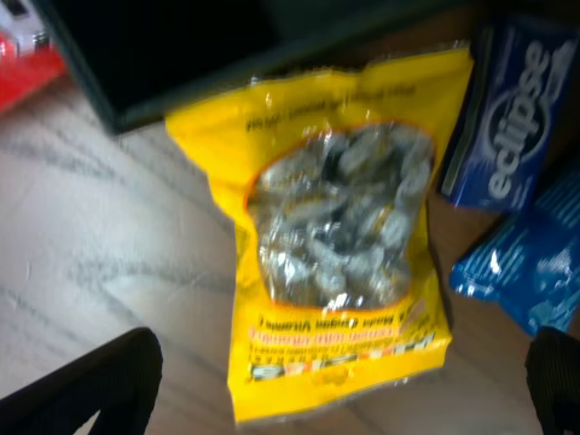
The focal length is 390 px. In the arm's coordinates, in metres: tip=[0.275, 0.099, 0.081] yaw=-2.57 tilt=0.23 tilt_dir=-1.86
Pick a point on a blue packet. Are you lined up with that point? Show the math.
Blue packet: pixel (526, 46)
Spot straight below the gripper: (310, 261)
Gap right in the image: about 0.084 m
Gap up in the image: about 0.082 m
Image right, in the arm's axes = (cos(yaw), sin(yaw)) = (cos(-2.57), sin(-2.57)) = (-0.841, -0.541)
Image up, in the arm's axes = (-sin(yaw), cos(yaw)) = (0.541, -0.841)
Move = gap right * image right + gap up * image up = 0.084 * (-0.841, -0.541) + 0.082 * (0.541, -0.841) = (-0.026, -0.114) m
New position = tip + move = (0.275, 0.099) + (-0.026, -0.114) = (0.249, -0.015) m
Distance to move = sqrt((-0.026)^2 + (-0.114)^2) = 0.117 m
Lined up (within 0.02 m)? 0.117 >= 0.02, so no
